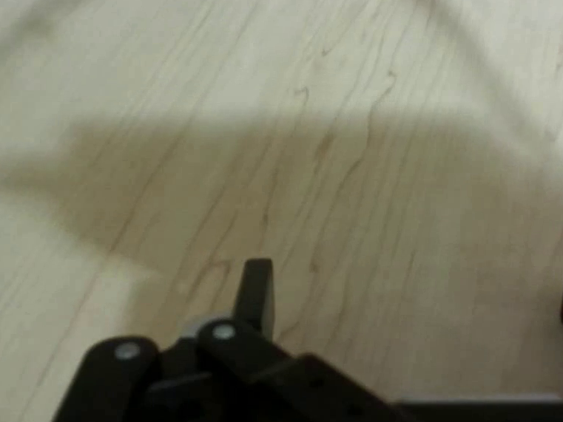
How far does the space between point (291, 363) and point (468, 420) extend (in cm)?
3.2

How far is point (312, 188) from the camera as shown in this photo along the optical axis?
202 millimetres

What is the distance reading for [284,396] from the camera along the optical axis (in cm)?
8.7

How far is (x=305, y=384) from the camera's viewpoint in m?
0.090

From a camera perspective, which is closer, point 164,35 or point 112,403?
point 112,403

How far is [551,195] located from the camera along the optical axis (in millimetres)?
187

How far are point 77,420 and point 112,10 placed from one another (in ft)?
0.727

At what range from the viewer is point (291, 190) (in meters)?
0.203

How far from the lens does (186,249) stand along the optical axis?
7.77 inches

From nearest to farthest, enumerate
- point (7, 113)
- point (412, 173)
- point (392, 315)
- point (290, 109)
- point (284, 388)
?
point (284, 388)
point (392, 315)
point (412, 173)
point (290, 109)
point (7, 113)

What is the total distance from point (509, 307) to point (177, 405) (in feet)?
0.365

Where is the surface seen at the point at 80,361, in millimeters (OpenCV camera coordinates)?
(-66, 50, 184)

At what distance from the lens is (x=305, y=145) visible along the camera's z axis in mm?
212

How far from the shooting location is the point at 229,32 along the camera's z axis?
0.247m

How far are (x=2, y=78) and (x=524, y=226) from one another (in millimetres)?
228

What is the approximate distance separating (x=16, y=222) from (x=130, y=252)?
4.9 centimetres

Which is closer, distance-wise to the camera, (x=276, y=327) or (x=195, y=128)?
(x=276, y=327)

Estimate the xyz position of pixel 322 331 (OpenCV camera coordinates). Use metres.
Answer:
(0.014, 0.039, 0.175)

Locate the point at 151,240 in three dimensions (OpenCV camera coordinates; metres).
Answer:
(-0.047, 0.011, 0.201)

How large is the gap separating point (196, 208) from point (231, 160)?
0.079ft

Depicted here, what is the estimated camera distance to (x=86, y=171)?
22.1cm

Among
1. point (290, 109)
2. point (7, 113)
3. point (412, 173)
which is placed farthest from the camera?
point (7, 113)

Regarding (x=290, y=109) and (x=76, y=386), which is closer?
(x=76, y=386)
